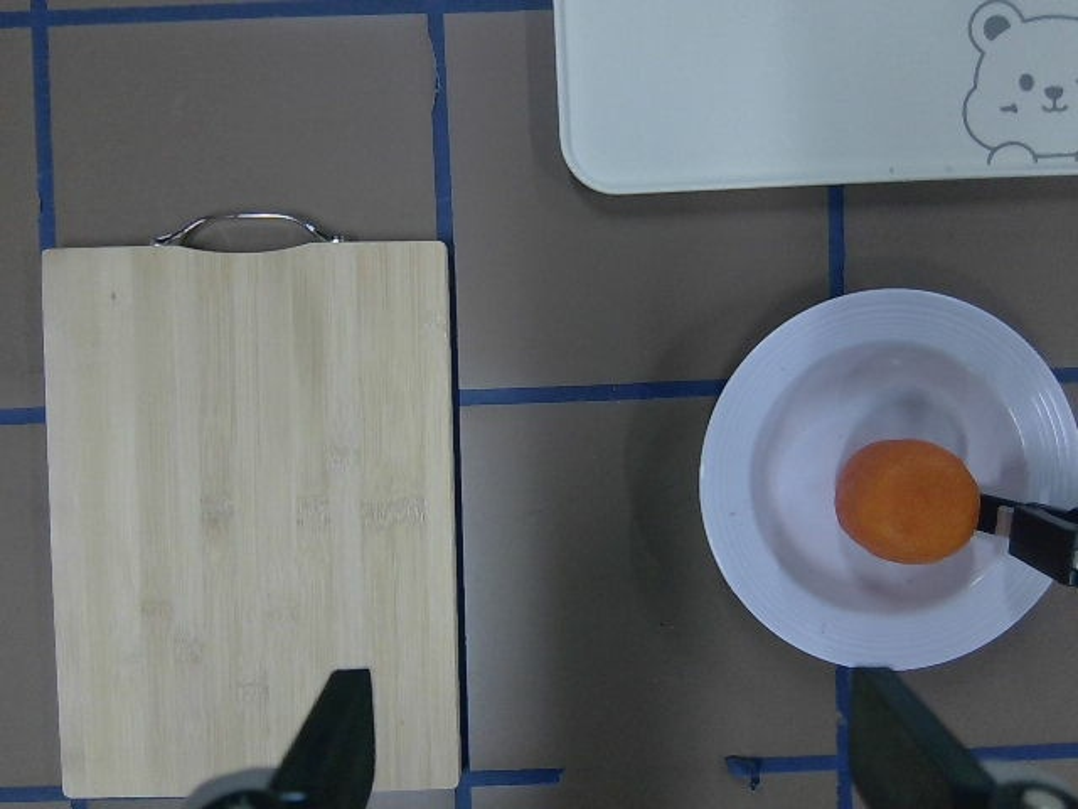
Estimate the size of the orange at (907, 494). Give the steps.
Physical span ≈ 6.6 cm
Edge pixels: (907, 440), (907, 562)
Span in the image = 562 - 440 = 122 px
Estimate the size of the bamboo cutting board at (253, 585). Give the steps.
Physical span ≈ 31.1 cm
Edge pixels: (245, 254), (258, 765)
Span in the image = sqrt((258 - 245)^2 + (765 - 254)^2) = 511 px
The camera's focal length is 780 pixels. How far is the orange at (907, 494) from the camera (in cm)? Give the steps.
Depth = focal length * physical span / span in the image = 780 * 6.6 / 122 = 42.2 cm
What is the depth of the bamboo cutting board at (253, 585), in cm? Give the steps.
Depth = focal length * physical span / span in the image = 780 * 31.1 / 511 = 47.5 cm
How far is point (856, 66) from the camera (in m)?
0.480
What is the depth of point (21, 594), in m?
0.484
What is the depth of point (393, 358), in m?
0.474
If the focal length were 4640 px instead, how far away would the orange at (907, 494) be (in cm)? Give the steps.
Depth = focal length * physical span / span in the image = 4640 * 6.6 / 122 = 251.0 cm
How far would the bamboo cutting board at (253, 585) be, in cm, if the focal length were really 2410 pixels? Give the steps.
Depth = focal length * physical span / span in the image = 2410 * 31.1 / 511 = 146.7 cm
